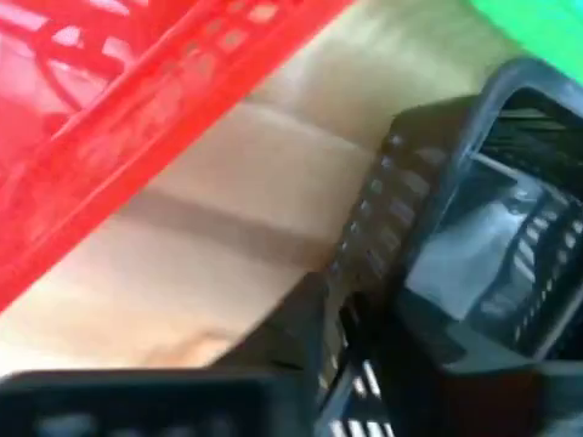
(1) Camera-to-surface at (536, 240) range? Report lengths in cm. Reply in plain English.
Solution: The surface at (536, 240) appears at a camera distance of 14.8 cm.
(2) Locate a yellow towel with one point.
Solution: This image doesn't seem to have a yellow towel in it.
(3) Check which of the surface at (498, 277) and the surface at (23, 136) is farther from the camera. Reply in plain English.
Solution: Looking at the surface at (498, 277) and the surface at (23, 136), the one further back is the surface at (498, 277).
